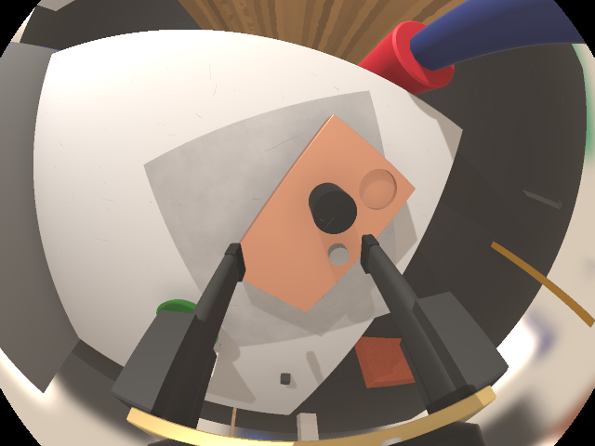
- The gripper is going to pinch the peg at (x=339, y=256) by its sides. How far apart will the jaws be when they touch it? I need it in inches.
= 0.8
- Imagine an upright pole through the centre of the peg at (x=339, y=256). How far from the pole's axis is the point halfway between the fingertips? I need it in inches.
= 2.0
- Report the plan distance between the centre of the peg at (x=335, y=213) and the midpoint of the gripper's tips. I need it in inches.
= 1.4
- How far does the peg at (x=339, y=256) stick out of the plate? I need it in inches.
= 0.4
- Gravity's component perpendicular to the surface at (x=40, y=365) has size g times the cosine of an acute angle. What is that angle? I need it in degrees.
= 90
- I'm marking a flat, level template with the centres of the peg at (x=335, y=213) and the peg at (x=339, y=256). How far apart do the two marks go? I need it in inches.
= 2.2
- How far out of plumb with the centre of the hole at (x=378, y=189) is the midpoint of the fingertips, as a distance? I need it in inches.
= 3.4
